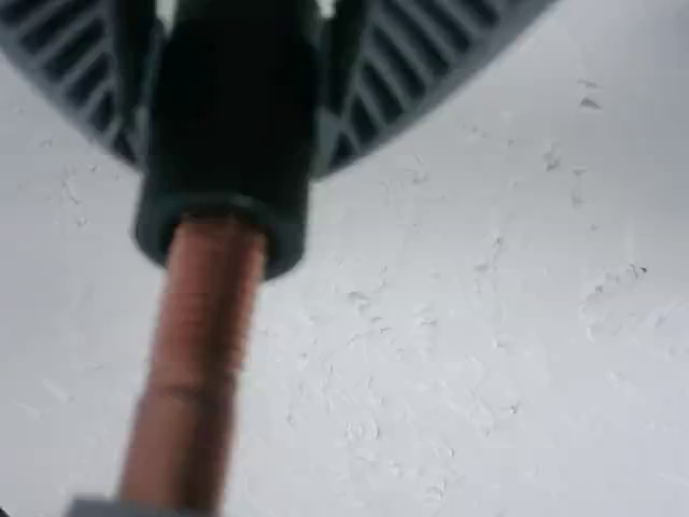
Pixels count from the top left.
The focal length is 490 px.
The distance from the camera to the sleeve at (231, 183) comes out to 0.083 m.
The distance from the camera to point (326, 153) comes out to 0.099 m.
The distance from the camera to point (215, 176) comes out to 0.082 m.
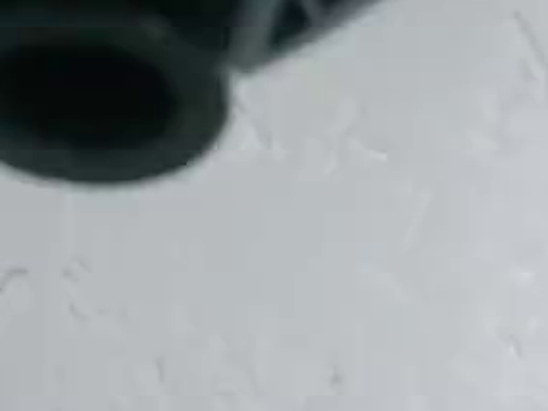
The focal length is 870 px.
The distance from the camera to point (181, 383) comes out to 0.259 m.
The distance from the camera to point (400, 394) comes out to 0.253 m.
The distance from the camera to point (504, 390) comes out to 0.250 m.
